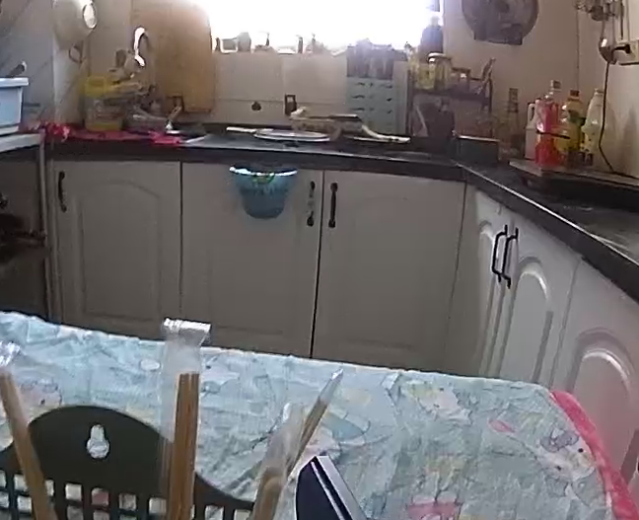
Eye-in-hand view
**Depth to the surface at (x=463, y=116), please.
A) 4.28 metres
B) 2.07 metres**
B)

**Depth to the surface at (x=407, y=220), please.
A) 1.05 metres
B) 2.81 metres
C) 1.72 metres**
C)

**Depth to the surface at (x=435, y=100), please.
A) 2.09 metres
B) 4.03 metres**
A)

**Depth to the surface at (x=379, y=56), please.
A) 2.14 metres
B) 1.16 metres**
A)

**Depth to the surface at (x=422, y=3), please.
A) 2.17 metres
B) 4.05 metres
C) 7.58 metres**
A)

